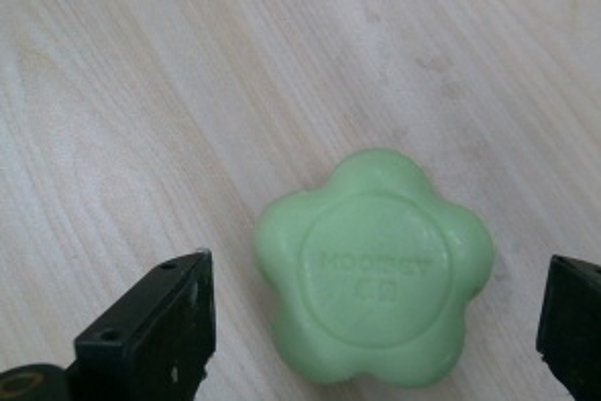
Q1. Tell me the width of the green soap bar at (373, 253) in the real world. In millimeters, please. No need to be exact.
A1. 61 millimeters.

